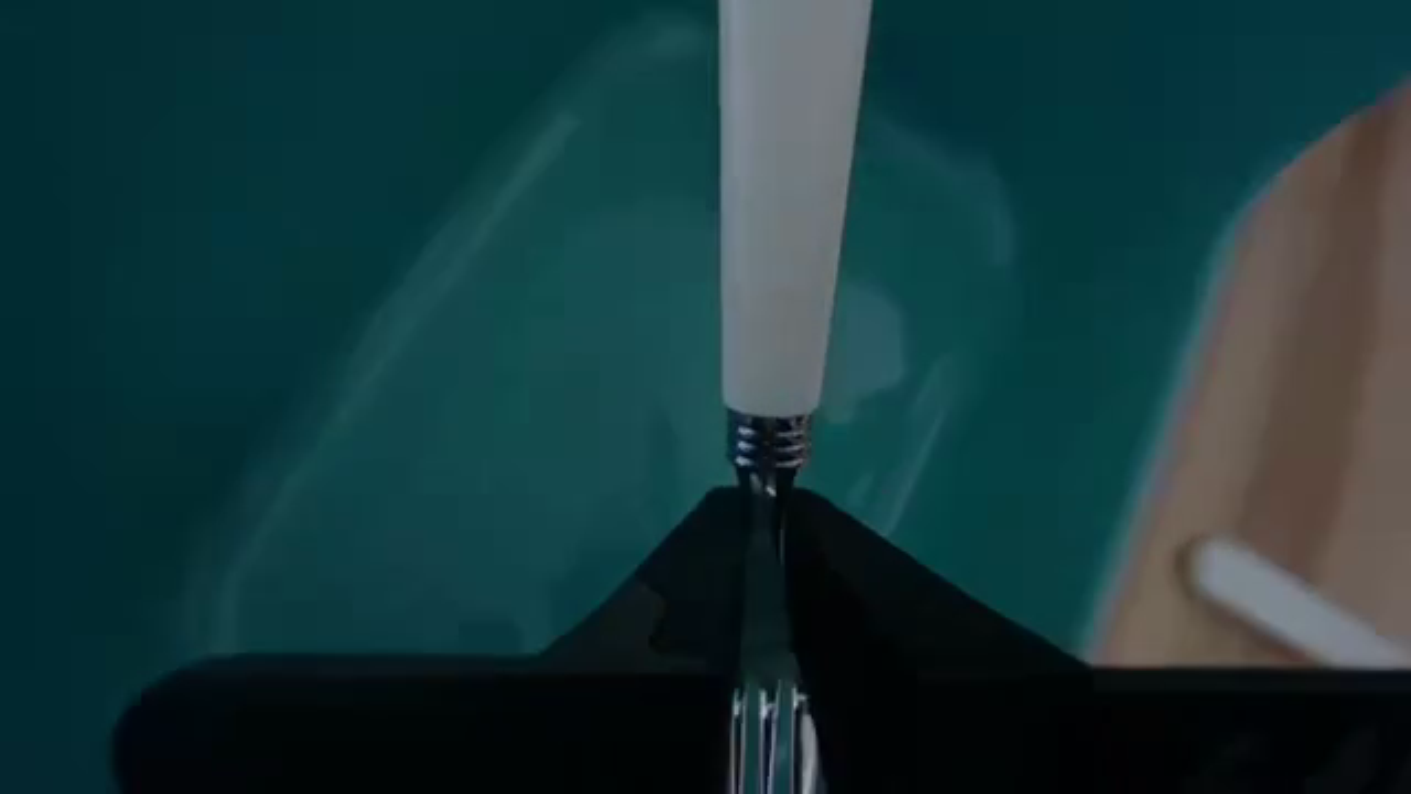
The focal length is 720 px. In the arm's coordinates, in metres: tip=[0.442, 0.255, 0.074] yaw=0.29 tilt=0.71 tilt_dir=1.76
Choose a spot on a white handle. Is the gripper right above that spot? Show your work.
White handle: at (788, 199)
Going straight down, the gripper lands at: (776, 528)
Gap right in the image ≈ -0.005 m
Gap up in the image ≈ 0.026 m
Image right, in the arm's axes = (cos(yaw), sin(yaw)) = (cos(0.29), sin(0.29)) = (0.958, 0.286)
Image up, in the arm's axes = (-sin(yaw), cos(yaw)) = (-0.286, 0.958)
Move = gap right × image right + gap up × image up = -0.005 × (0.958, 0.286) + 0.026 × (-0.286, 0.958) = (-0.012, 0.023) m
Goal = tip + move = (0.442, 0.255) + (-0.012, 0.023) = (0.430, 0.278) m
Length of the move = √((-0.012)² + 0.023²) = 0.026 m
Lined up (within 0.02 m)? 0.026 ≥ 0.02, so no
